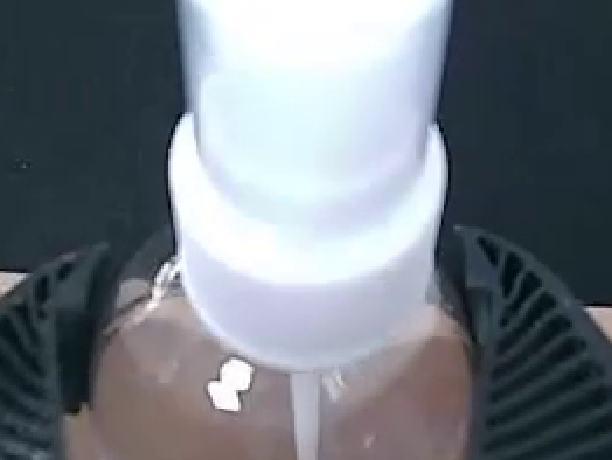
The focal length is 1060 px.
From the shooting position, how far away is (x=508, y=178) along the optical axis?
21.9 centimetres

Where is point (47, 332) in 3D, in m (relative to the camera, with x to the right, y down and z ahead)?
(-0.027, 0.010, 0.113)

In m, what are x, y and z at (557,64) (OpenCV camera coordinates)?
(0.056, -0.037, 0.234)

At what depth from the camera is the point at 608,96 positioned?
0.230 metres

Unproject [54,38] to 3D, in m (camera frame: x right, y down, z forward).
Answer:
(-0.054, -0.041, 0.228)

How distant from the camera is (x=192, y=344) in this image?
0.113 meters

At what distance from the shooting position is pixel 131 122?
22.1cm

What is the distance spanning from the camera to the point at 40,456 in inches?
3.86

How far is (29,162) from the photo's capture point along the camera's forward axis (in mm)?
215

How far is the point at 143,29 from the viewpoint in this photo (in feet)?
0.760

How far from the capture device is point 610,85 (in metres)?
0.232

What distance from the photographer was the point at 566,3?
242 mm

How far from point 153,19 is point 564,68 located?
9.2cm

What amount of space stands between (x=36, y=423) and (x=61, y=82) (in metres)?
0.134
